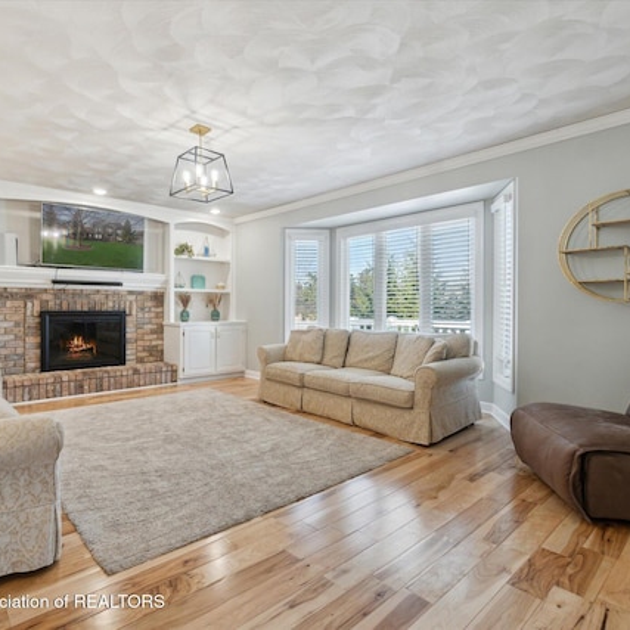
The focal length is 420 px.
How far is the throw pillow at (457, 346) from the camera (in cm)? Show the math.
Endpoints: (445, 340), (473, 340)
Physical span: about 27.2 cm
Span in pixels = 473 - 445 = 28 px
Distance = focal length * physical span / span in pixels = 420 * 27.2 / 28 = 408.0 cm
